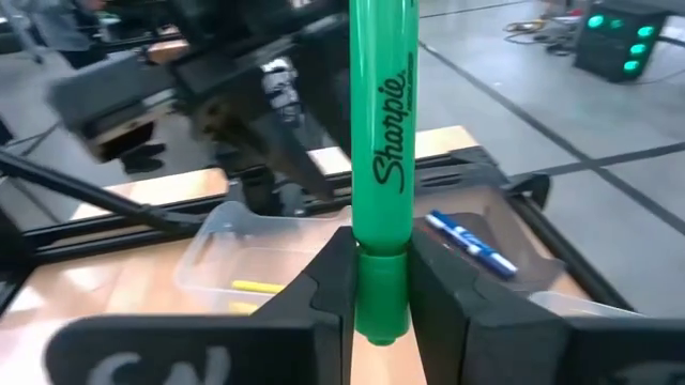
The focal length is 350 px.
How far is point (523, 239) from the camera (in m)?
0.440
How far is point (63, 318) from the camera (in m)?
0.435
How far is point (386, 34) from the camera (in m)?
0.082
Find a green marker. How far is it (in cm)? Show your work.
Position in the image: (381, 127)
Edge pixels: (352, 172), (414, 172)
Size in the image = 414 − 352 = 62 px
Real size ≈ 1.6 cm
Distance from the camera = focal length × real size ÷ size in the image = 350 × 1.6 ÷ 62 = 9.0 cm
